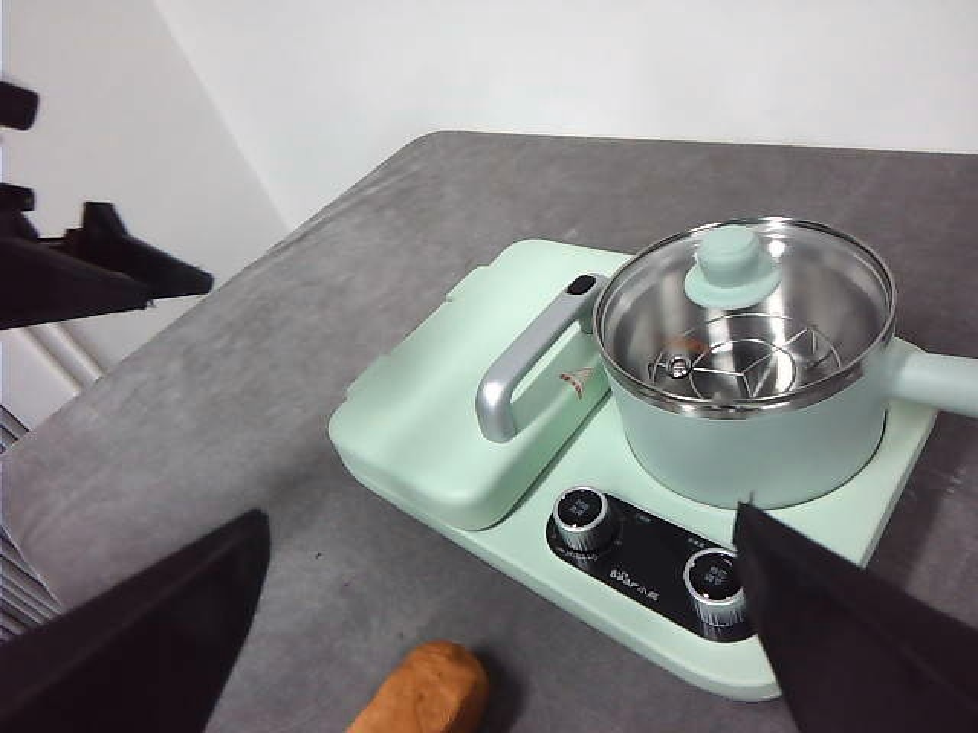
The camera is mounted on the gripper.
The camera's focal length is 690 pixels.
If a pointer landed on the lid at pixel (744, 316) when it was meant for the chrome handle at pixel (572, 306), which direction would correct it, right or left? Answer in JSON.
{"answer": "left"}
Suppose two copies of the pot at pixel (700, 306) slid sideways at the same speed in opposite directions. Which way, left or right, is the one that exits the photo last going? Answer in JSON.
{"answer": "left"}
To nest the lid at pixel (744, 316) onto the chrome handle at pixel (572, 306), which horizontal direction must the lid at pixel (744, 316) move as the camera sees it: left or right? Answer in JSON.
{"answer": "left"}
